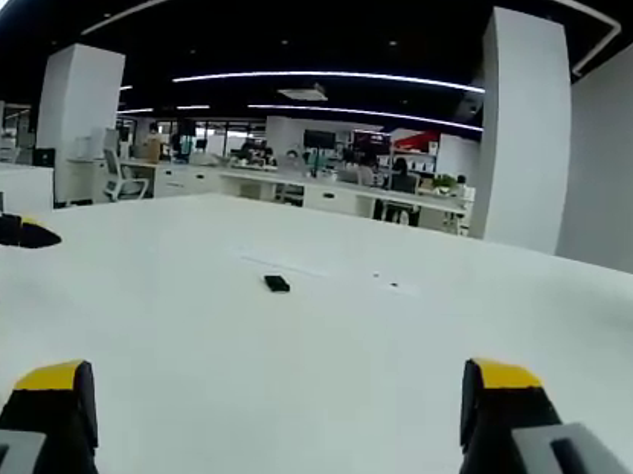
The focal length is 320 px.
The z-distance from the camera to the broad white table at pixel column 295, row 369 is 0.21 metres.
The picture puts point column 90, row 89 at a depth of 3.50 metres.
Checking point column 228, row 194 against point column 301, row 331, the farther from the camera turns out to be point column 228, row 194.
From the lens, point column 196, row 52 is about 4.11 metres away.
